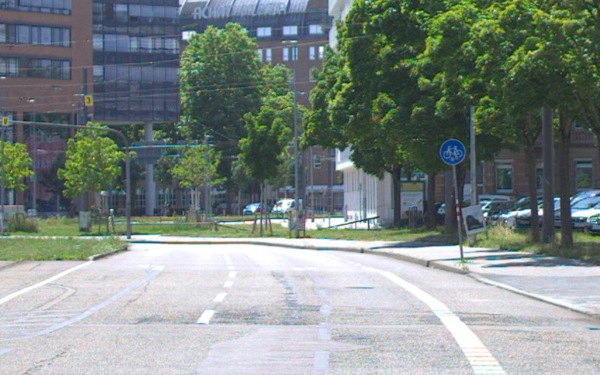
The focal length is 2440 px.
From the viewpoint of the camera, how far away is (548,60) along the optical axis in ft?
178

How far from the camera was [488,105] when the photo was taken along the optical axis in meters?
70.9

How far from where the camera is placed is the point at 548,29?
56.4 meters

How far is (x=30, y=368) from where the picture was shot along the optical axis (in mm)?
21682
